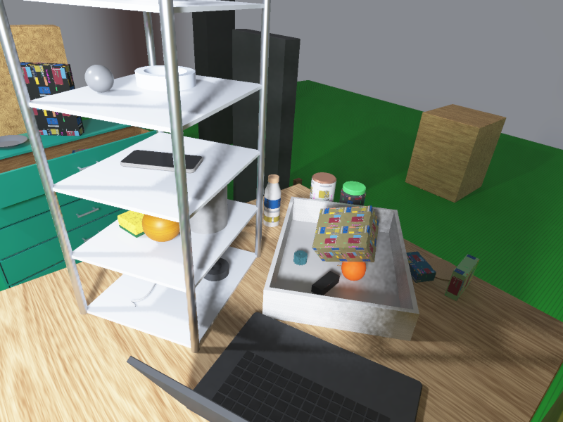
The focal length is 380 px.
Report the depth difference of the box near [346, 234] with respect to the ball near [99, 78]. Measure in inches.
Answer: 9.2
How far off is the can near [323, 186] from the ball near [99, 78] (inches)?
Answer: 26.4
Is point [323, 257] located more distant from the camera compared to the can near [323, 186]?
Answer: no
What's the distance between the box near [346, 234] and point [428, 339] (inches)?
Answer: 10.4
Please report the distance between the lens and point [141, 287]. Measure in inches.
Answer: 32.6
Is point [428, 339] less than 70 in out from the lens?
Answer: yes
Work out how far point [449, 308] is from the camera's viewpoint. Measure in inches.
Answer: 32.9
